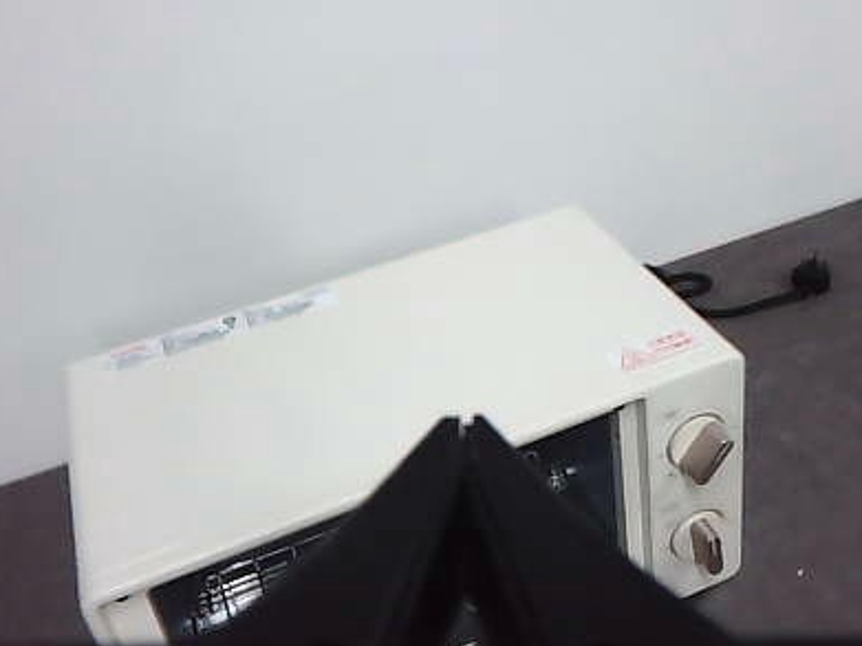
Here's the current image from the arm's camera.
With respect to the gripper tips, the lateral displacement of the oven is 3 cm left.
